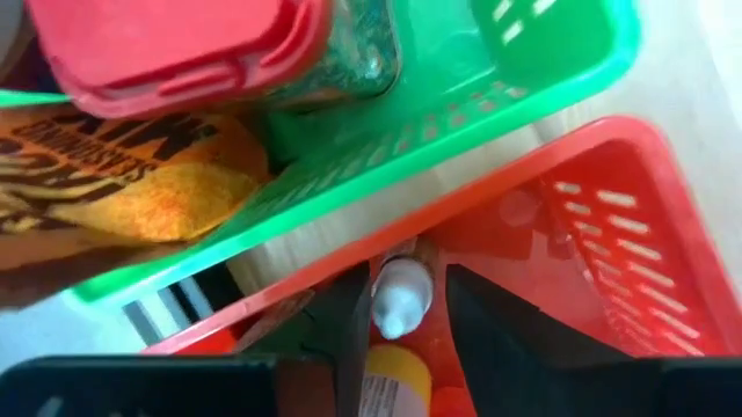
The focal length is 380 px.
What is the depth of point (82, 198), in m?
0.07
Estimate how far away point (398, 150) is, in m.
0.09
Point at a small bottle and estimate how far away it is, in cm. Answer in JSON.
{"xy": [402, 287], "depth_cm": 10.0}
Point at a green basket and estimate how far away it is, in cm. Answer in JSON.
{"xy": [503, 63], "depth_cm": 11.5}
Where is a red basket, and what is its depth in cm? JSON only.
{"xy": [573, 226], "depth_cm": 12.3}
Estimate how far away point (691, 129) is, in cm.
11.4
